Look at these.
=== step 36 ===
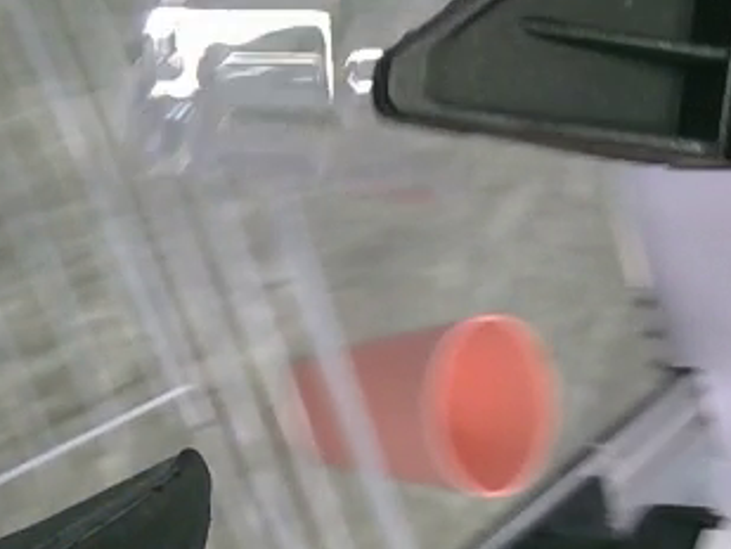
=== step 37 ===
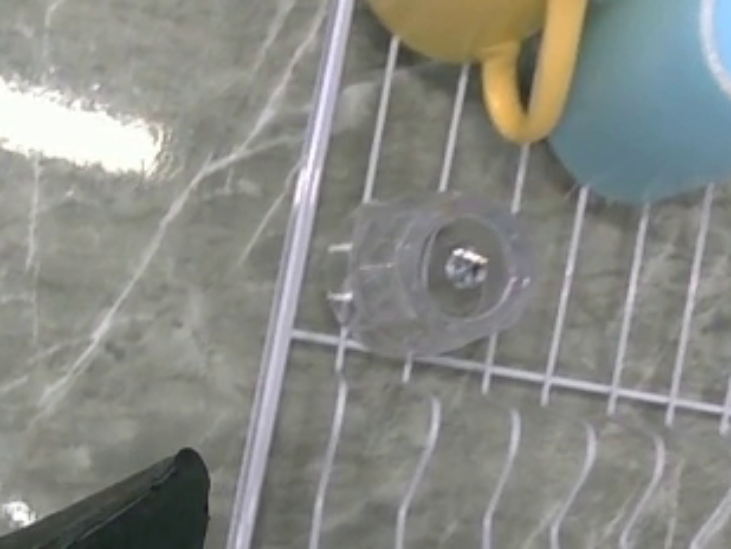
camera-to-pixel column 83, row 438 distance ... 35.6 cm
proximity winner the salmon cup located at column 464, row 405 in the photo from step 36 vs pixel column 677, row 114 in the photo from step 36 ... Pixel column 677, row 114 in the photo from step 36
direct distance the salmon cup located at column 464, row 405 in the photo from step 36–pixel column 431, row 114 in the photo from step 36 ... 30.3 cm
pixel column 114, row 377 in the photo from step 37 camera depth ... 35.9 cm
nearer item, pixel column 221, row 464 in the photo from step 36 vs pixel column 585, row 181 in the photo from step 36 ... Pixel column 221, row 464 in the photo from step 36
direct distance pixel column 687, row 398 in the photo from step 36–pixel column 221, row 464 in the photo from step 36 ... 50.1 cm
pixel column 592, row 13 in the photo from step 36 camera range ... 21.1 cm
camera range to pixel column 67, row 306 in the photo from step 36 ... 44.0 cm
